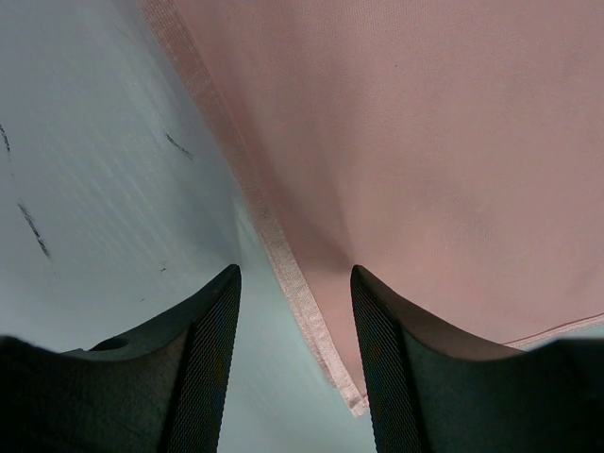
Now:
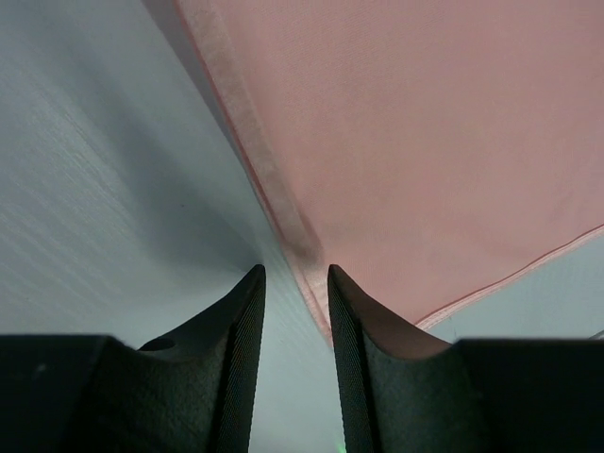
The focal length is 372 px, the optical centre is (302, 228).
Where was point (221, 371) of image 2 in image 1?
on the gripper
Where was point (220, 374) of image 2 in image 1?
on the gripper
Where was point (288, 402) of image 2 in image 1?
hidden
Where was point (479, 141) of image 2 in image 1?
out of view
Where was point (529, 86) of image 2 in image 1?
out of view
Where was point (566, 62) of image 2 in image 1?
out of view
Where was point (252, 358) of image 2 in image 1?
on the gripper
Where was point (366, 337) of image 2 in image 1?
on the gripper
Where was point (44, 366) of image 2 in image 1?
on the gripper
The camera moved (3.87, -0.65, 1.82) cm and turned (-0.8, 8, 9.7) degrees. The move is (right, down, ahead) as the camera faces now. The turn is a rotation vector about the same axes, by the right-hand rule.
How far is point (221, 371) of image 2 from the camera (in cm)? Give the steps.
Same point in image 1: it moves with the camera, so can't triangulate
Depth by eye ≈ 6.6 cm
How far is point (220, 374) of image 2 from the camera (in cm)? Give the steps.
Same point in image 1: it moves with the camera, so can't triangulate
Depth by eye ≈ 6.5 cm
